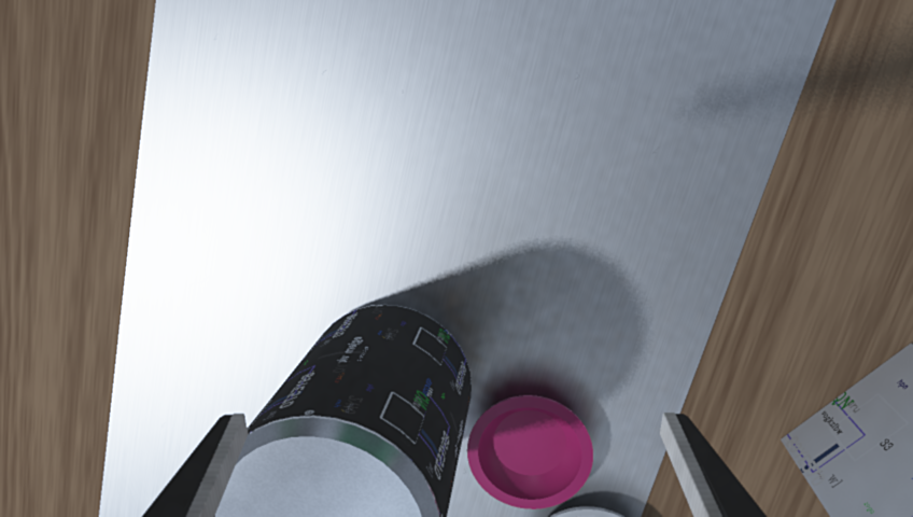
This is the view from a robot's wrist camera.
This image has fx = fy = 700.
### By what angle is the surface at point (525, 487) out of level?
53 degrees

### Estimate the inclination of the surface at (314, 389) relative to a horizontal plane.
90 degrees

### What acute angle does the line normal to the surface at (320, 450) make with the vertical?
0 degrees

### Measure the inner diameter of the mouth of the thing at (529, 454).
45 millimeters

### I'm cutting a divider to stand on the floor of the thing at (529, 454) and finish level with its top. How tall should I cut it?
9 millimeters

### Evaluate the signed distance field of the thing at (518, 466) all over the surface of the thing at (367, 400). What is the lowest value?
4 millimeters

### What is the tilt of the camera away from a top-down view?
17 degrees

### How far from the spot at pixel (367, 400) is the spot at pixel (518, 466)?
124 millimeters

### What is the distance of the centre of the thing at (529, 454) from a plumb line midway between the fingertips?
97 millimeters

